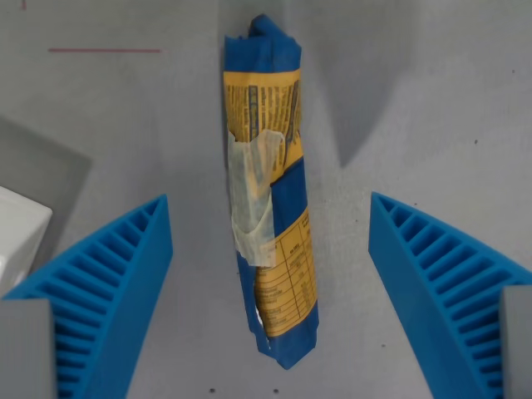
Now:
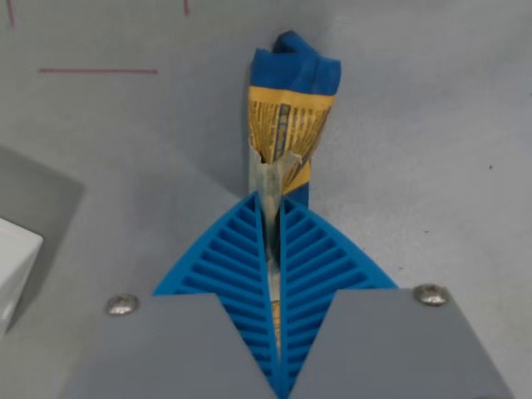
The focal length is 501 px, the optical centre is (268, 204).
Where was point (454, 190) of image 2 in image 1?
[420, 168]
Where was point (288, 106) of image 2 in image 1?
[255, 87]
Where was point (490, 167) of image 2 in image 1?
[453, 146]
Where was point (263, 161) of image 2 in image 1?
[238, 140]
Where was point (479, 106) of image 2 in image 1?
[441, 88]
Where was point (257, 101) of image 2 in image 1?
[230, 85]
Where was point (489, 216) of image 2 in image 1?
[453, 192]
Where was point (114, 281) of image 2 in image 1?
hidden
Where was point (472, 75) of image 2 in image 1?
[434, 58]
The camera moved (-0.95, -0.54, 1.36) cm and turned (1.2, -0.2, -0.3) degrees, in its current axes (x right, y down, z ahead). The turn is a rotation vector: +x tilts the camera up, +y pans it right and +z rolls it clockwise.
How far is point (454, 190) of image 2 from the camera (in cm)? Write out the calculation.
Same point in image 1: (420, 168)
Lens distortion: small
With the camera's turn undone = (420, 168) rotated by (-1.2, 0.2, 0.3) degrees = (422, 179)
Parallax in x = 422 - 454 = -32 px
Pixels from centre = 422 - 268 = 154 px
Depth = (focal length * move right - pixels from centre * move ahead) / parallax = (501 * (-0.95) - 154 * 1.36) / (-32) = (-475.95 - 209.44) / (-32) = -685.39 / (-32) = 21.4 cm
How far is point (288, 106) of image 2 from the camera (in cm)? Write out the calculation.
Same point in image 1: (255, 87)
Lens distortion: small
With the camera's turn undone = (255, 87) rotated by (-1.2, 0.2, 0.3) degrees = (257, 98)
Parallax in x = 257 - 288 = -31 px
Pixels from centre = 257 - 268 = -11 px
Depth = (focal length * move right - pixels from centre * move ahead) / parallax = (501 * (-0.95) - (-11) * 1.36) / (-31) = (-475.95 - (-14.96)) / (-31) = -460.99 / (-31) = 14.9 cm
